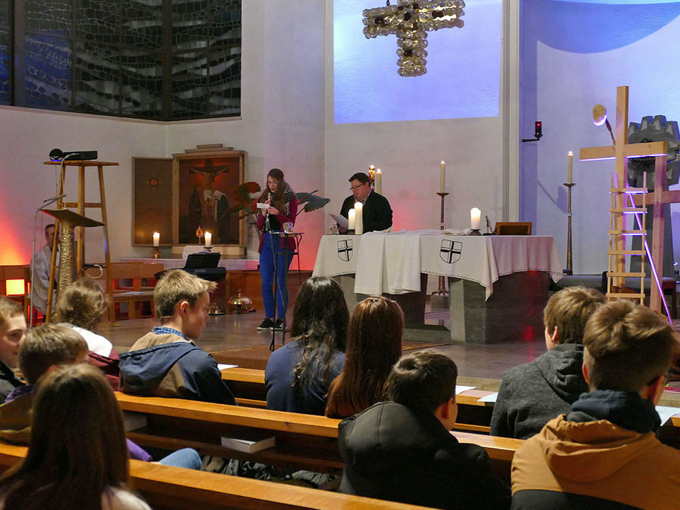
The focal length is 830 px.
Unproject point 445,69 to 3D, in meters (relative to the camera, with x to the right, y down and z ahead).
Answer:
(1.52, -2.65, 11.93)

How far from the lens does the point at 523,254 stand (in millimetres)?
7260

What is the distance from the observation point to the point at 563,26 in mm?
11582

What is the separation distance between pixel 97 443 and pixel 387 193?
1071cm

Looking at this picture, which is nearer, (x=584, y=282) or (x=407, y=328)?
(x=407, y=328)

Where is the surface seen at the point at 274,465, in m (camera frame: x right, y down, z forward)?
(-0.24, 0.78, 3.09)

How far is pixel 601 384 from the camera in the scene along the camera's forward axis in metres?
1.85

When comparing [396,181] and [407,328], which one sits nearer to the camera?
[407,328]

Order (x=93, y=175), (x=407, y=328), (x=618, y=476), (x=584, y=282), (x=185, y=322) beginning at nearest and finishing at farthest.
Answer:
1. (x=618, y=476)
2. (x=185, y=322)
3. (x=407, y=328)
4. (x=584, y=282)
5. (x=93, y=175)

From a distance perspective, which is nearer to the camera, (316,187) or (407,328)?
(407,328)

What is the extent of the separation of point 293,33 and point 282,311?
211 inches

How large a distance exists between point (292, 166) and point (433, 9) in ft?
16.0

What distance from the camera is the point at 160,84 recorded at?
12.7 meters

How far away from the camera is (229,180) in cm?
1202

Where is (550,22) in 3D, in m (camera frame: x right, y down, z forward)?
(2.93, -3.25, 11.61)

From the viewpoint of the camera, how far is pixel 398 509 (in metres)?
1.90

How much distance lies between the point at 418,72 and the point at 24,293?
19.6 ft

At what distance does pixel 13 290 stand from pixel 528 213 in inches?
276

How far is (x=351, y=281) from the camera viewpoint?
308 inches

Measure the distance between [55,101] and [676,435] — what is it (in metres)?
10.5

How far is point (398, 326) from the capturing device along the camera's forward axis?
2.81m

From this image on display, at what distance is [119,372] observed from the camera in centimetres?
357

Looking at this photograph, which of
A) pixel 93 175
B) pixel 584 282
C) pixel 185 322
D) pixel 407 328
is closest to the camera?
pixel 185 322
